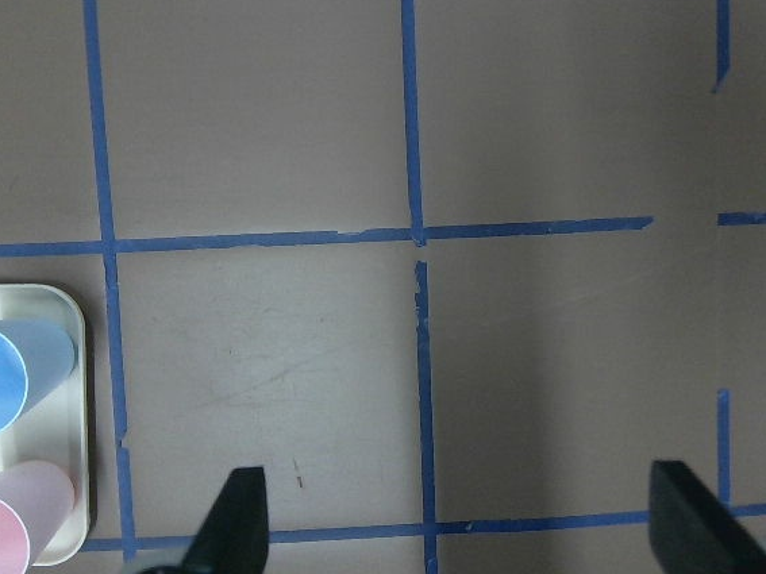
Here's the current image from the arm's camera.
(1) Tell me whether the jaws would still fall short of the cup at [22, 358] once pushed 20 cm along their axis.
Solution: Yes.
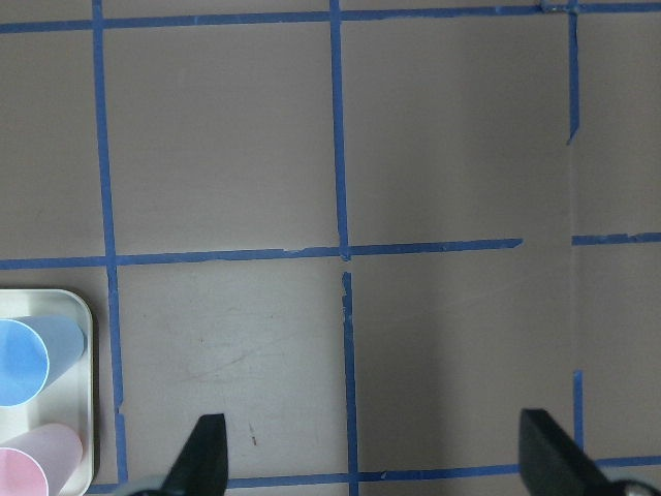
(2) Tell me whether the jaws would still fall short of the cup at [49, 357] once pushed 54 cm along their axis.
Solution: No.
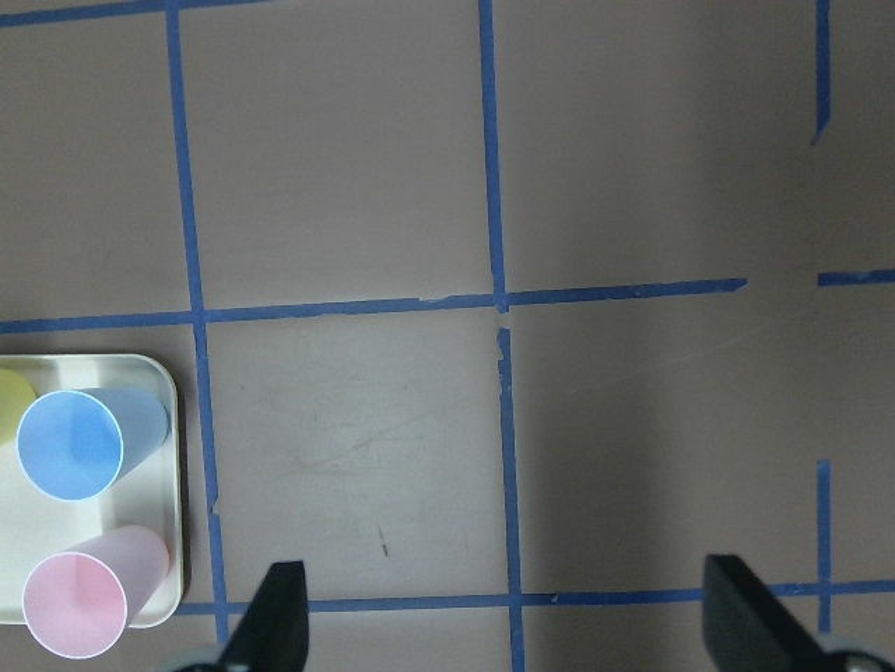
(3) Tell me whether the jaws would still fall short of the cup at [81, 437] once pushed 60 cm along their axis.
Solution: No.
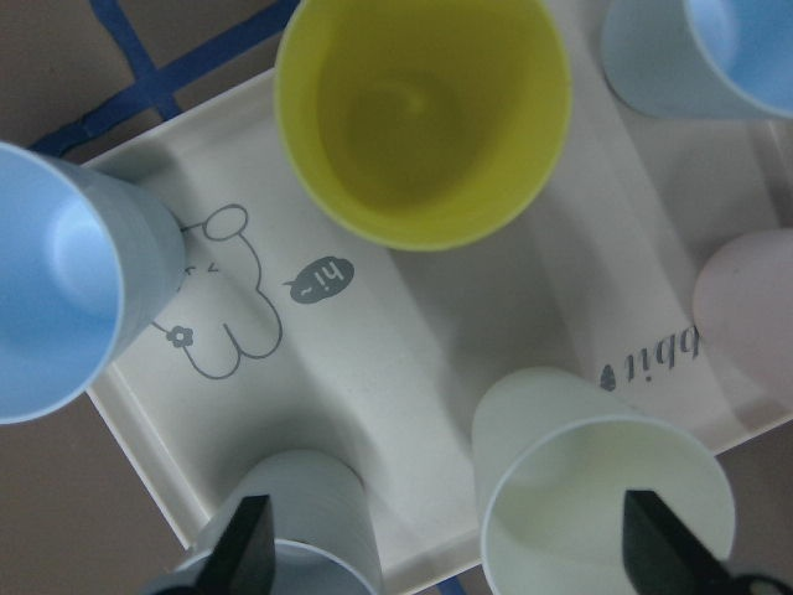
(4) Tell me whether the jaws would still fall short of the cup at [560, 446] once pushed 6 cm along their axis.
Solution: Yes.
